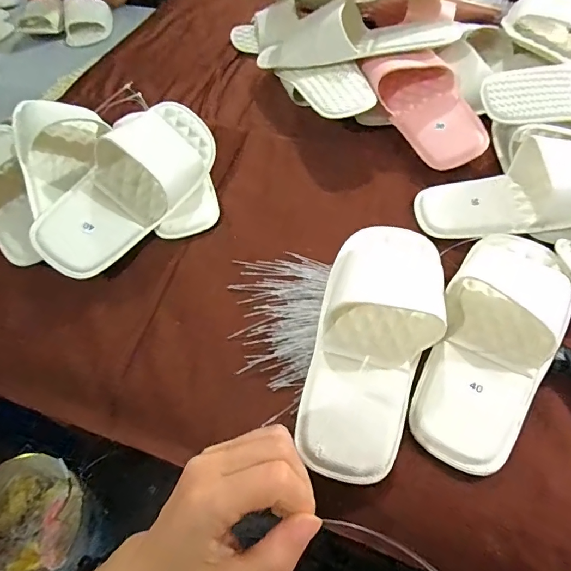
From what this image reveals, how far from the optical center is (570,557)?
0.303 meters

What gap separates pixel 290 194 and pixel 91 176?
0.216 meters

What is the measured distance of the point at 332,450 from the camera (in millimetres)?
337

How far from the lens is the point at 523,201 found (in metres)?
0.465

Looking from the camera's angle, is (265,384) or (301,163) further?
(301,163)

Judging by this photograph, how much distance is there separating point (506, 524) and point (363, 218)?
31.4 centimetres

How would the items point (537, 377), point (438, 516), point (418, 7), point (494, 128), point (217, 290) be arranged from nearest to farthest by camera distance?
point (438, 516), point (537, 377), point (217, 290), point (494, 128), point (418, 7)

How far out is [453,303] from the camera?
40.2 cm

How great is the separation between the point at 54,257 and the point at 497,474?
1.386 feet

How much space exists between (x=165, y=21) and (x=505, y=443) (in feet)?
2.703

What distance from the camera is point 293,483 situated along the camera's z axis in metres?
0.219

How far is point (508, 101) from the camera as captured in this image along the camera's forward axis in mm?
506

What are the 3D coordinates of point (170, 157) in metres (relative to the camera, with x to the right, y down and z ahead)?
(-0.124, -0.138, 0.472)

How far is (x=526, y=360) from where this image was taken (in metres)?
0.368

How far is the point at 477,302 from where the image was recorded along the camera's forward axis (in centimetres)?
40.2

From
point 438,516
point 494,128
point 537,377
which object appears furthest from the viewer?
point 494,128

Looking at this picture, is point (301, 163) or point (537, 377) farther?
point (301, 163)

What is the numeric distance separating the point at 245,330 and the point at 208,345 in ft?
0.117

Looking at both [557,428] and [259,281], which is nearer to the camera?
[557,428]

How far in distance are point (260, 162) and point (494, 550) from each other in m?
0.446

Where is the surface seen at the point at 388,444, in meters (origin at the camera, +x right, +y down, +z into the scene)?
(0.080, 0.124, 0.342)

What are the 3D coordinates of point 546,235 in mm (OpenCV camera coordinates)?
(267, -52, 447)

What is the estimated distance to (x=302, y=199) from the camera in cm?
50.3
